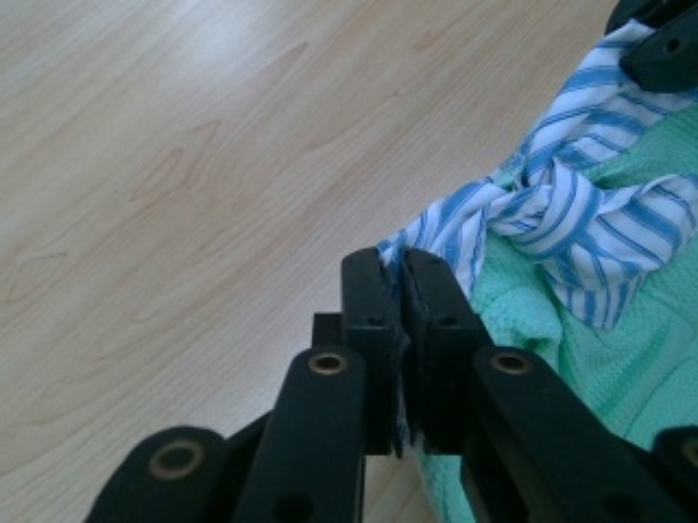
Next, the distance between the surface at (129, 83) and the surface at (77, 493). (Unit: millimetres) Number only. 203
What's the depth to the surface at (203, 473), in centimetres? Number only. 5.4
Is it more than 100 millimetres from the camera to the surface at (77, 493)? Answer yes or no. yes
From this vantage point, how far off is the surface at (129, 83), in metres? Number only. 0.256
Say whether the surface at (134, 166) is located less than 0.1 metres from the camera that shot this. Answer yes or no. no
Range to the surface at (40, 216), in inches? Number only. 8.7
